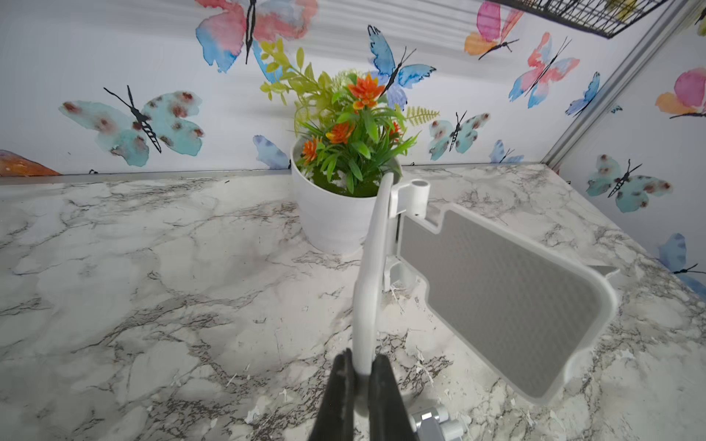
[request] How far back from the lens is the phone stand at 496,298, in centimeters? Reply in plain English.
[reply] The phone stand at 496,298 sits 8.3 cm from the camera.
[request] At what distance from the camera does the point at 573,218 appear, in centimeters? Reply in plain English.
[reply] From the lens, the point at 573,218 is about 54.1 cm away.
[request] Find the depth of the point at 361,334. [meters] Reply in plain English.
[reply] From the lens, the point at 361,334 is about 0.074 m away.
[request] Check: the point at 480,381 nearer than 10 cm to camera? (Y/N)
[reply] N
